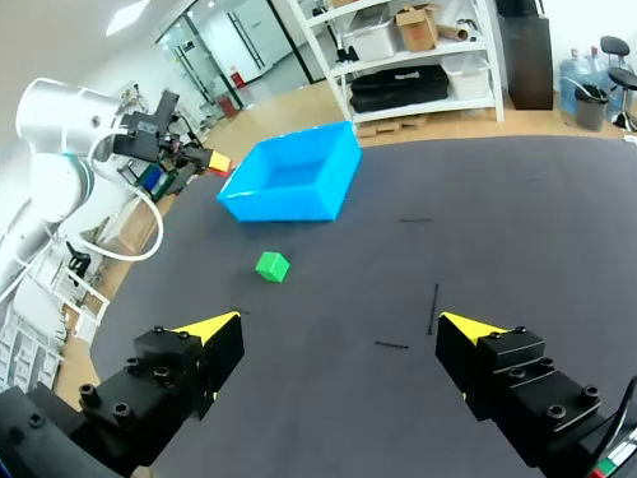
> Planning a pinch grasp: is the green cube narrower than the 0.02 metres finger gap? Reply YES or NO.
NO
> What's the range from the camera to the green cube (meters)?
0.349 metres
